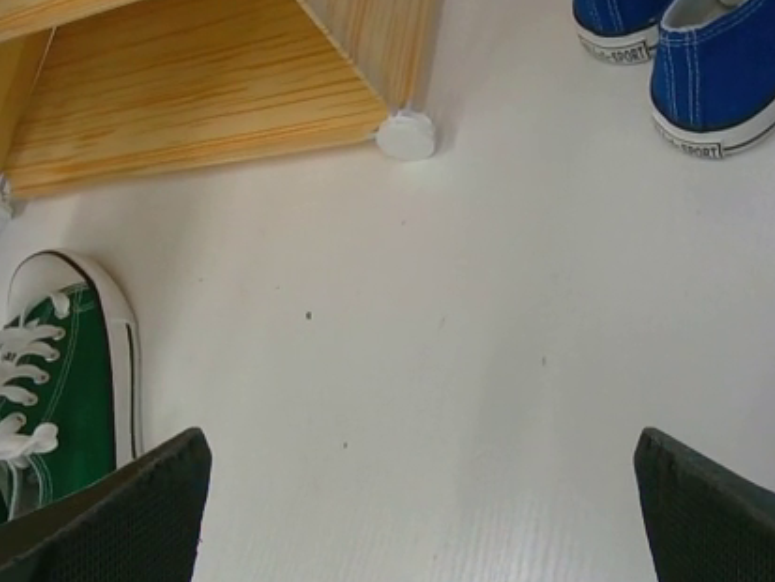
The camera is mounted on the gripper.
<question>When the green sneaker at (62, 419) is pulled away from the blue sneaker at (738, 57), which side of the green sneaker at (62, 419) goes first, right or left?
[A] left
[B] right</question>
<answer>[A] left</answer>
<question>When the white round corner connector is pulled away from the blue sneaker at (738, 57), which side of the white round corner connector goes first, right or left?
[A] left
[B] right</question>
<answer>[A] left</answer>
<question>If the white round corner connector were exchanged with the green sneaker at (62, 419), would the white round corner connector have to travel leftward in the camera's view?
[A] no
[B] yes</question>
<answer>[B] yes</answer>
